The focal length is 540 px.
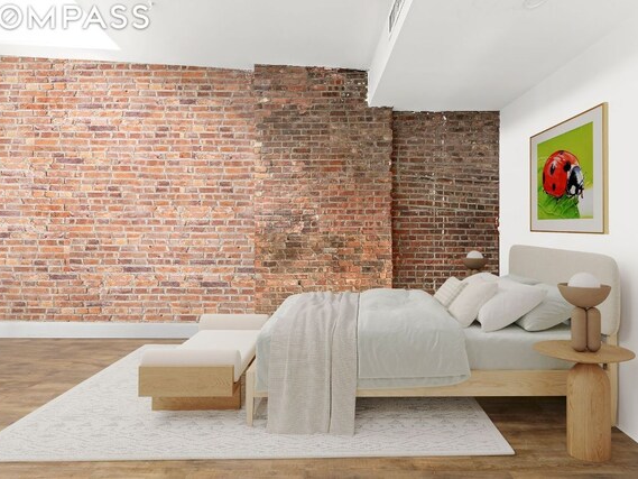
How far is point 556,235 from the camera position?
4664 millimetres

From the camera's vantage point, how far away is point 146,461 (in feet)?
9.98

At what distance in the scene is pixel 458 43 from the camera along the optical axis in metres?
4.01

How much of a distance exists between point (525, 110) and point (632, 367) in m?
2.88

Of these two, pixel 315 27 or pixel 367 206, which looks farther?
pixel 367 206

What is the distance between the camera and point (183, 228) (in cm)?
634

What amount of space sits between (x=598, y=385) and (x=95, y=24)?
17.3ft

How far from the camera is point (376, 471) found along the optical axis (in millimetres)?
2911

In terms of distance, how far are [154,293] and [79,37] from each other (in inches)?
114

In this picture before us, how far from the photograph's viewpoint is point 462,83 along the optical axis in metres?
5.10

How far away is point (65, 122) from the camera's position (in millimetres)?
6321

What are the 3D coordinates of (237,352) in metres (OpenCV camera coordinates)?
(-0.54, 0.75, 3.58)

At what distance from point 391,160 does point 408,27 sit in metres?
2.56

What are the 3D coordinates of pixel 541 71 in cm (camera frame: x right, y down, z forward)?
(192, -145, 463)

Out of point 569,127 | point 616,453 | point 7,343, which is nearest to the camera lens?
point 616,453

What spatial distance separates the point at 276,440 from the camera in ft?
10.9

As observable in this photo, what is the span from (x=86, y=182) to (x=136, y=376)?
8.95 feet

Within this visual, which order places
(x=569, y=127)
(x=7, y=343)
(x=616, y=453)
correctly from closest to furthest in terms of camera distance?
(x=616, y=453) < (x=569, y=127) < (x=7, y=343)

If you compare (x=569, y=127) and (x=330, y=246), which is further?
(x=330, y=246)

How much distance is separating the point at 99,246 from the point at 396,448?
4.52 m

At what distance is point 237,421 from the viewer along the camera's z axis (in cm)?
362

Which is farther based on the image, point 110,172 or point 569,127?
point 110,172

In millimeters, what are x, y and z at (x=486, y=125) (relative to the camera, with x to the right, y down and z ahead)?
(1947, -1333, 6248)
